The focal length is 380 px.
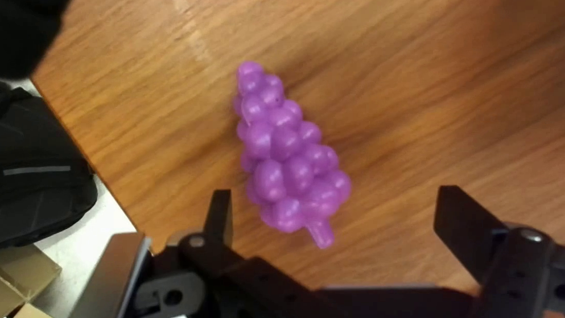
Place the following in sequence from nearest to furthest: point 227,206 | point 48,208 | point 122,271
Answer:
point 122,271 → point 227,206 → point 48,208

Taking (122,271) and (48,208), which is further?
(48,208)

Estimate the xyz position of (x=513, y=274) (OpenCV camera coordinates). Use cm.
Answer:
(5.7, 2.8, 9.5)

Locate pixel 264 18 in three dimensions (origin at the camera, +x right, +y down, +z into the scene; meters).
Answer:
(-0.008, -0.062, 0.166)

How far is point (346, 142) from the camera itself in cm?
17.7

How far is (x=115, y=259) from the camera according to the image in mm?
102

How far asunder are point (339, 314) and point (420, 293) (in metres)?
0.030

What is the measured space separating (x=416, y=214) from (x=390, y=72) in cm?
6.9

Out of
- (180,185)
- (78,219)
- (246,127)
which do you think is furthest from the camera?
(78,219)

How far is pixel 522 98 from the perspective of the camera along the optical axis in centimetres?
17.1

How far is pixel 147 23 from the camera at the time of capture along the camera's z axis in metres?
0.168

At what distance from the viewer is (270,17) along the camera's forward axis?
16.6cm

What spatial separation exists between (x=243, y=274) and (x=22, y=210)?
861mm

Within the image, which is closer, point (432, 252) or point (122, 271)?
point (122, 271)

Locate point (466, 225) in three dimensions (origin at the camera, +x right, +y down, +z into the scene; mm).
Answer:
(68, 25, 142)

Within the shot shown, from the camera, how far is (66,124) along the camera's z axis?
0.179 meters

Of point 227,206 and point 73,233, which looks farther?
point 73,233

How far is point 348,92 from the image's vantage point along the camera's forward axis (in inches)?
6.78

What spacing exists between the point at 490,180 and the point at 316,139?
87mm

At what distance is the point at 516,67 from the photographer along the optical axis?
0.168m

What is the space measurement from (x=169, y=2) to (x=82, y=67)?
0.051m

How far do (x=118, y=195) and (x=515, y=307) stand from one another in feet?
0.553

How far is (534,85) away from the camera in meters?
0.170
